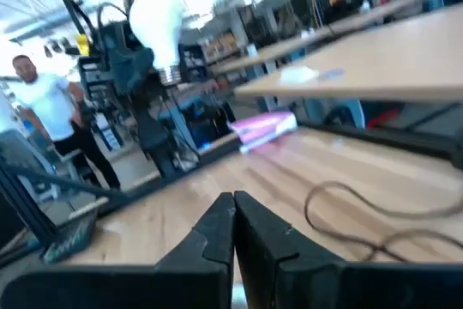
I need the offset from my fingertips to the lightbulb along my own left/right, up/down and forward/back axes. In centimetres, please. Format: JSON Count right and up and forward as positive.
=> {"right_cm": -8.8, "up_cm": 10.3, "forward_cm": 34.2}
